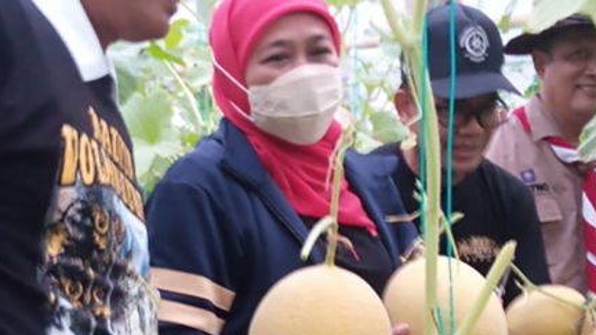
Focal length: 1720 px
Question: Length of the straight line joining the black cap at [574, 22] and the white face mask at [294, 102]? Round it.
Answer: 3 ft

Question: Give me the range from the camera to the black cap at [574, 22]. Round it.
Answer: 11 ft

